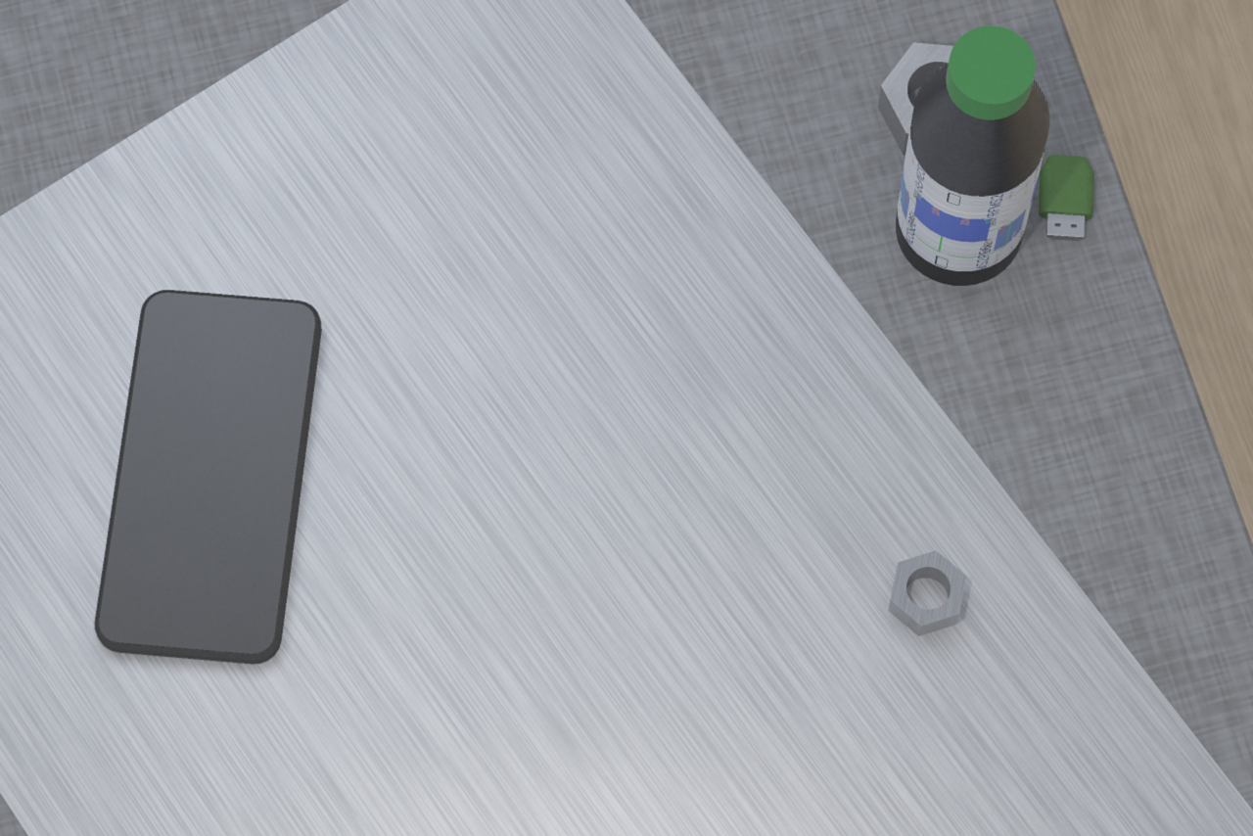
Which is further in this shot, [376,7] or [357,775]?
[376,7]

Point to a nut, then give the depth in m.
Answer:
[938,573], 1.310 m

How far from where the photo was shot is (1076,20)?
227.6 centimetres

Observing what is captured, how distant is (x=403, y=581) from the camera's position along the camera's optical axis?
1320 mm

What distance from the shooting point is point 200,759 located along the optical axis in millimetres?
1298

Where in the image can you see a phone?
[208, 477]

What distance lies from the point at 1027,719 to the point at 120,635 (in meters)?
0.33

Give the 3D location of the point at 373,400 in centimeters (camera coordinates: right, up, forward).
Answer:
(-9.6, 0.6, 134.5)

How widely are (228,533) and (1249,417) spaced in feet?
3.33

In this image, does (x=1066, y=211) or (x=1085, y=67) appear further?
(x=1085, y=67)

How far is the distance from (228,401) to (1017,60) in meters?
0.33

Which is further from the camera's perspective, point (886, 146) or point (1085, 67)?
point (1085, 67)

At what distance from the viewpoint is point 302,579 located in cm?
132.1

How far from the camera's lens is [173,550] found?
1.32 metres

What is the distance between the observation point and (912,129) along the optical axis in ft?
4.19

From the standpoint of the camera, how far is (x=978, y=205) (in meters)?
1.29

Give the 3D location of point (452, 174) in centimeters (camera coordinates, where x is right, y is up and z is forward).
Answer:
(-6.7, 9.4, 137.6)

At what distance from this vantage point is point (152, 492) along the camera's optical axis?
1.32m

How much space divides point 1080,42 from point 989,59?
1057mm
